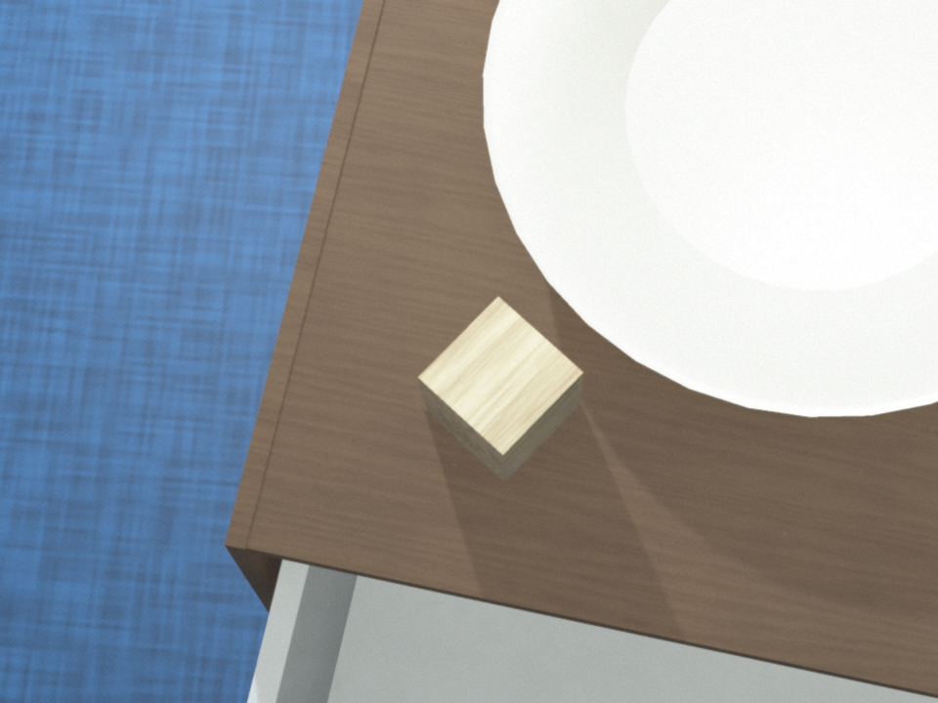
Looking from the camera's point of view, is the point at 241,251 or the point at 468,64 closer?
the point at 468,64

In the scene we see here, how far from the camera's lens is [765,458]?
0.610 m

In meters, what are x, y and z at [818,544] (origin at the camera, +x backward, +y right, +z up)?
(-0.603, 0.096, -0.053)

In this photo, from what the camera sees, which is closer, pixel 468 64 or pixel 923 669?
pixel 923 669

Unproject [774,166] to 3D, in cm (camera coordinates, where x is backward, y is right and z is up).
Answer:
(-63.1, 8.8, 5.3)

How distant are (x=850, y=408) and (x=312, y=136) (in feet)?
1.490

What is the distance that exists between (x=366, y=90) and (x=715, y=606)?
0.182 metres

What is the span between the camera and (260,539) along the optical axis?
608mm

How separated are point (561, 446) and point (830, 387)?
0.249 feet

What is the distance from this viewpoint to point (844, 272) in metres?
0.621

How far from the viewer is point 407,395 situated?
2.029ft

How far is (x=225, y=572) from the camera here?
94.1 cm

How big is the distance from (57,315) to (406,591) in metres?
0.285

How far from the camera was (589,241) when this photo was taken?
616 mm

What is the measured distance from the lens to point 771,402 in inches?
23.46

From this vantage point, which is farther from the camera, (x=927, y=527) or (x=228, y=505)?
(x=228, y=505)

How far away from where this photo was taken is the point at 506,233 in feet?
2.073
